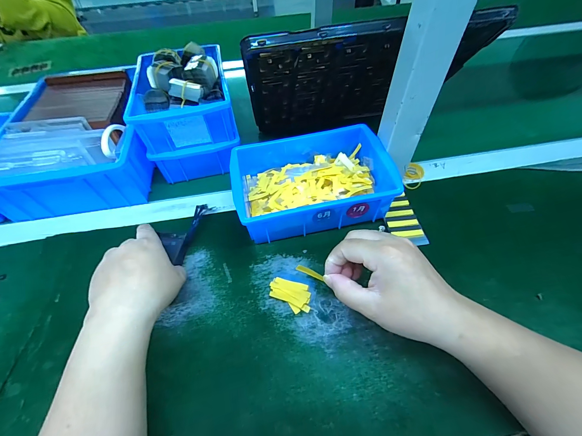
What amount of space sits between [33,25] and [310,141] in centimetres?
114.4

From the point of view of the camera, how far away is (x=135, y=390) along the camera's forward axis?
20.4cm

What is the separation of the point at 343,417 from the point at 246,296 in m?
0.150

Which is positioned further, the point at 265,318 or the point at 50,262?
the point at 50,262

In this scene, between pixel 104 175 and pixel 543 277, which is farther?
pixel 104 175

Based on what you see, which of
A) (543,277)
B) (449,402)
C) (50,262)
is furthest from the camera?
(50,262)

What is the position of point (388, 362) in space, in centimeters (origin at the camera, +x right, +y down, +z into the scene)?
(9.7, 14.3, 26.8)

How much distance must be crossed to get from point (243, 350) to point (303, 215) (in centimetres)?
16.0

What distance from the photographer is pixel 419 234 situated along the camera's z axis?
1.169 feet

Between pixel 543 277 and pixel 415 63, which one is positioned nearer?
pixel 415 63

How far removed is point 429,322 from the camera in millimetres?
198

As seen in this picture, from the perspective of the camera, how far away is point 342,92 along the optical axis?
1.373 ft

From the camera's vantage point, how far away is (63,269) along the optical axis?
0.340m

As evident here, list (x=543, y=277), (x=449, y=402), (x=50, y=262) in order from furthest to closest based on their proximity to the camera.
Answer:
(x=50, y=262) > (x=543, y=277) > (x=449, y=402)

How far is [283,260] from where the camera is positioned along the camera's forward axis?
1.120ft

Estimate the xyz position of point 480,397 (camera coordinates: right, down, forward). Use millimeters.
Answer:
(171, 162, 246)

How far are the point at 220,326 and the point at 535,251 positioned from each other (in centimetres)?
39.0

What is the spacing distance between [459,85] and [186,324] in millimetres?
1999

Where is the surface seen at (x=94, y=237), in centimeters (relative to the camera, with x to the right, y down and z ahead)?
(-26.8, 2.7, 37.0)

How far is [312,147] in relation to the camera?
16.20 inches

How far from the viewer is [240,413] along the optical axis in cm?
24.6

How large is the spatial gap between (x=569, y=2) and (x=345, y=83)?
1355mm

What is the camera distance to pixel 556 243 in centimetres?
33.9
